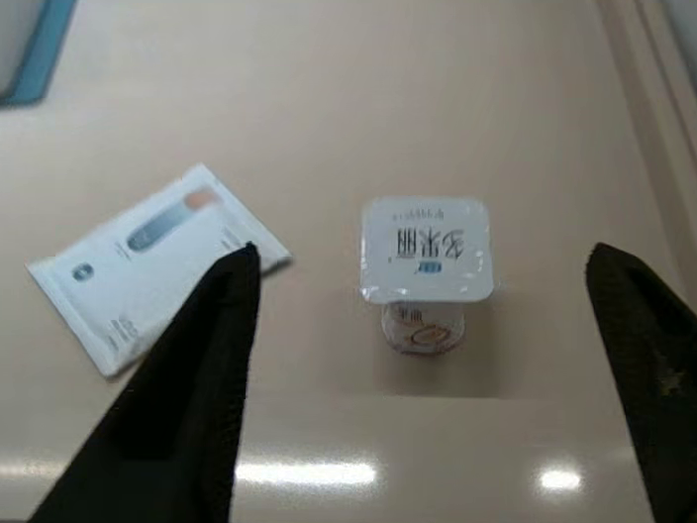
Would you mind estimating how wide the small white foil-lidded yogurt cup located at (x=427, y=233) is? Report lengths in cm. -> 6.3 cm.
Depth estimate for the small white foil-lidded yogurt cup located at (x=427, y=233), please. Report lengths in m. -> 0.317 m.
